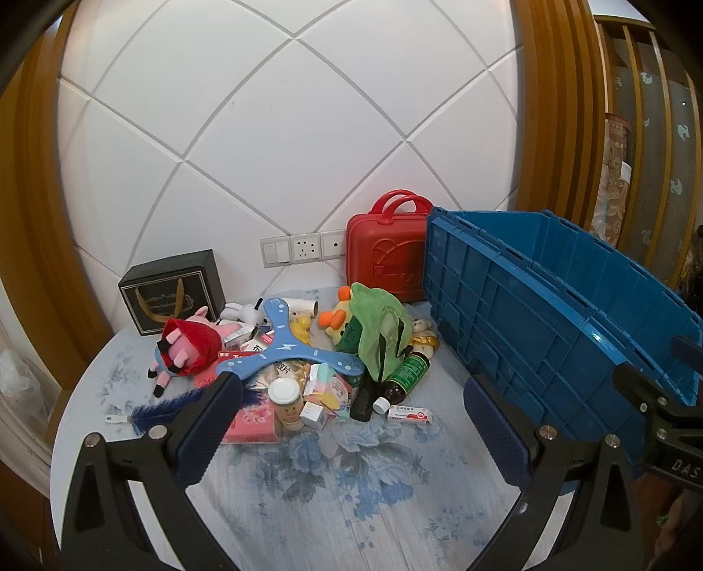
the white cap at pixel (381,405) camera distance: 431 mm.
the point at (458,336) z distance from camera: 509 mm.
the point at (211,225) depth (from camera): 660 mm.
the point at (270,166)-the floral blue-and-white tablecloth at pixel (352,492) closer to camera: The floral blue-and-white tablecloth at pixel (352,492).
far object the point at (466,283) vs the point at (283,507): The point at (466,283).
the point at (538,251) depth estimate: 555 mm.
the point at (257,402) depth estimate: 399 mm.
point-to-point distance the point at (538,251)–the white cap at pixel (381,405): 529 mm.
